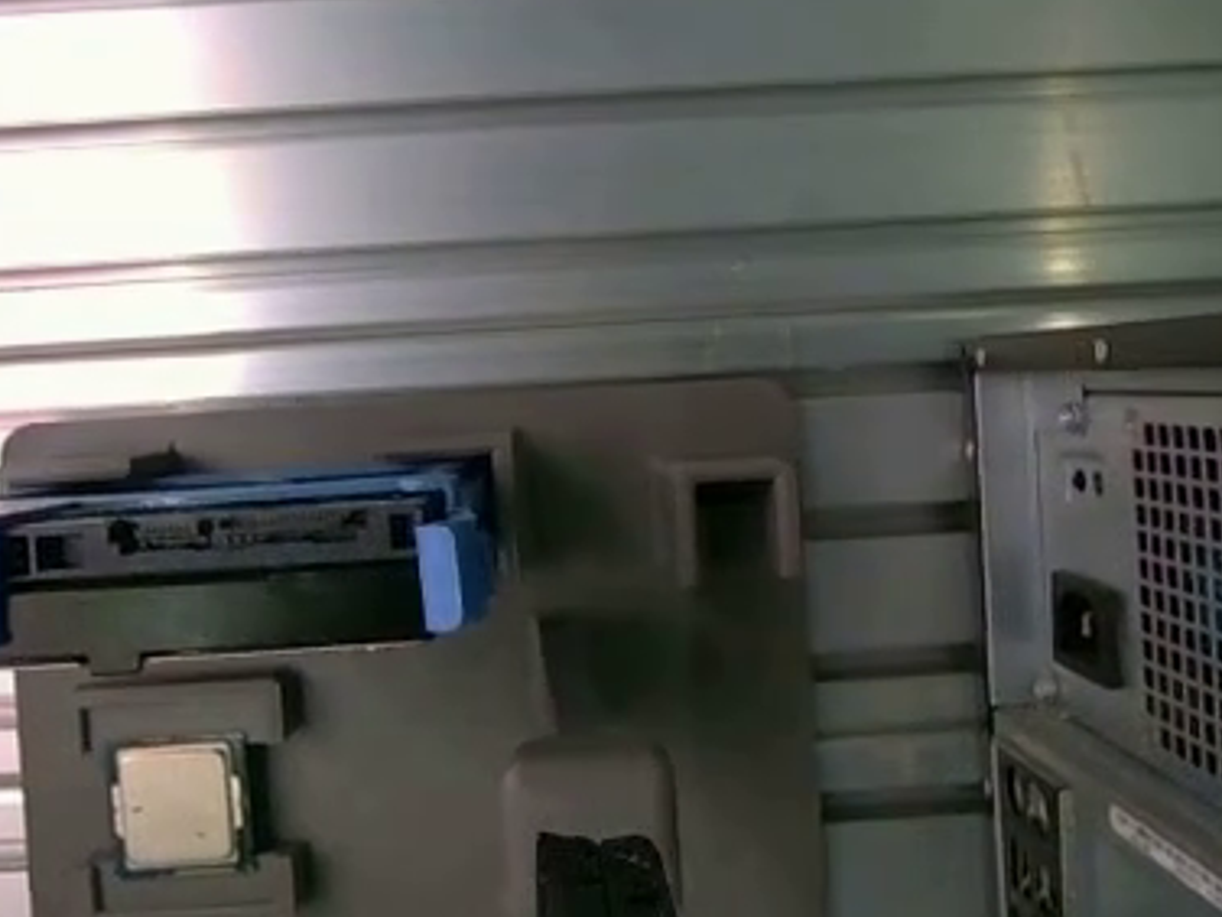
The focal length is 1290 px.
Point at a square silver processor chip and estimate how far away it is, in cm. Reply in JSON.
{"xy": [173, 791], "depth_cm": 33.6}
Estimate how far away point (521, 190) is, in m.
0.357
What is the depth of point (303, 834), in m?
0.348
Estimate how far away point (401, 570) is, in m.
0.201
